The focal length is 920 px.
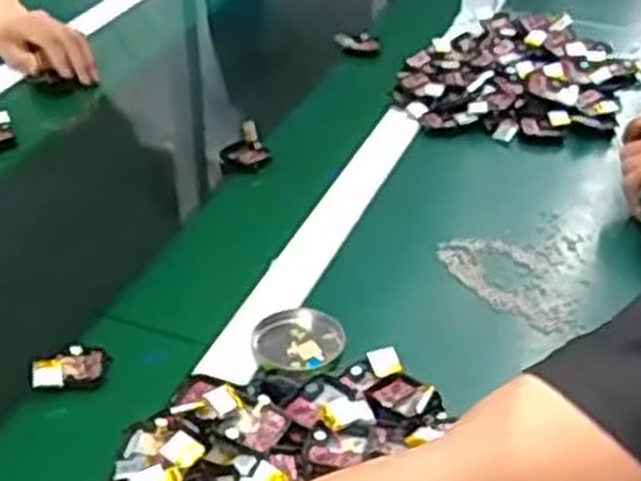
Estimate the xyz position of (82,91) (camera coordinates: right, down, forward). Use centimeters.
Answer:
(-26.9, -16.3, 105.0)

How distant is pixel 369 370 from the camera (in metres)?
0.62

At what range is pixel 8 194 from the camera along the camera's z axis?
0.92m

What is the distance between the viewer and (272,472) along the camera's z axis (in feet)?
1.69

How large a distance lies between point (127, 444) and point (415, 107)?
53.7 cm

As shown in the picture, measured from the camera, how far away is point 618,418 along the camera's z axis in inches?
15.07

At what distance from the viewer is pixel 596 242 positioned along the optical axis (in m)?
0.80

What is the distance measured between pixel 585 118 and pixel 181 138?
2.449 ft

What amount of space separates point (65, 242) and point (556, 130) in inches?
20.73

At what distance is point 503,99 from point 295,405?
19.88 inches

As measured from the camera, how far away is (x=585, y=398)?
38.6 cm

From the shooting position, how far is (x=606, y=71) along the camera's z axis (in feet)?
3.34

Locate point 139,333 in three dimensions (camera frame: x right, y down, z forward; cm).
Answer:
(-13.8, 7.2, 68.9)

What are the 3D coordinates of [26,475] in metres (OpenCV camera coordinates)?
(-0.191, 0.153, 0.577)

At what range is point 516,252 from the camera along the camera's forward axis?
772mm

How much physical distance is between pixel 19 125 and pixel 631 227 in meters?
0.61

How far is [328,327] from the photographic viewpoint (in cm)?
67.7
